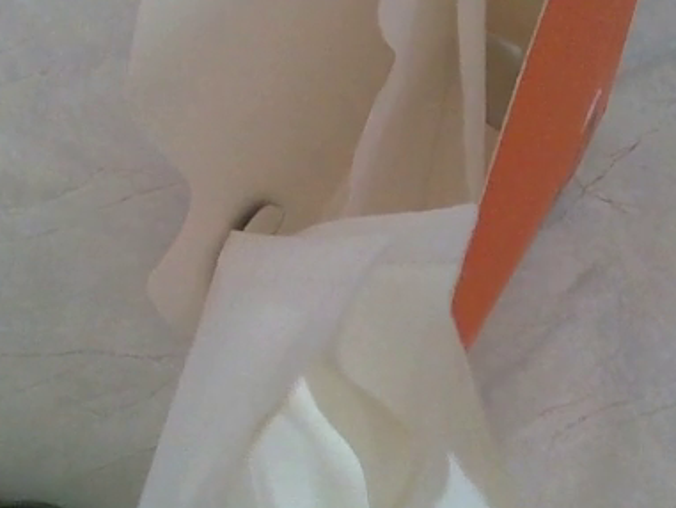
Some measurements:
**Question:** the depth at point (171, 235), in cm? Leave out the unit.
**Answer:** 20.4

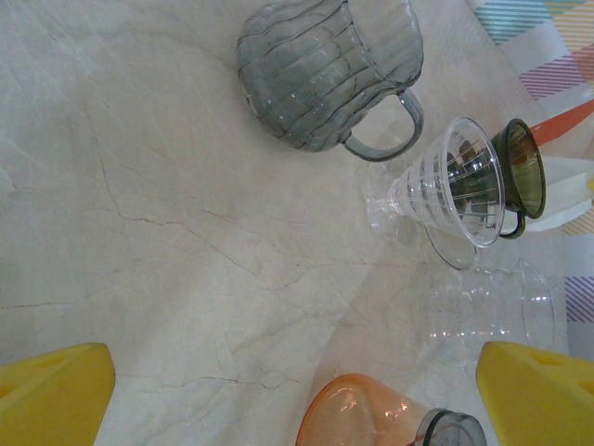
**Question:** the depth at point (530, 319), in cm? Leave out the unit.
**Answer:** 54.6

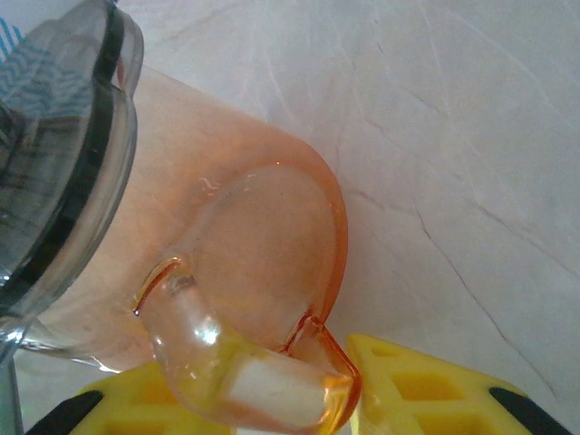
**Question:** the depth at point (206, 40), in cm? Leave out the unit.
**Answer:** 22.6

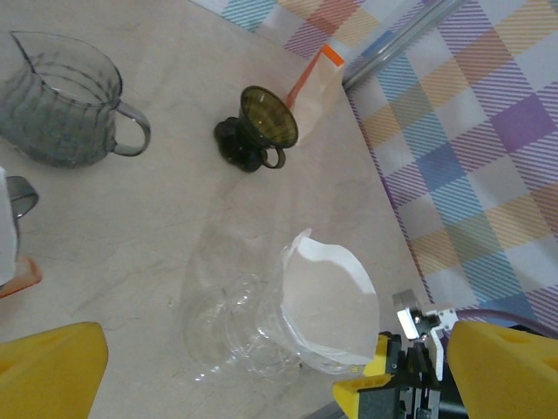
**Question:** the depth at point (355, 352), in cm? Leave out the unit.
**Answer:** 25.1

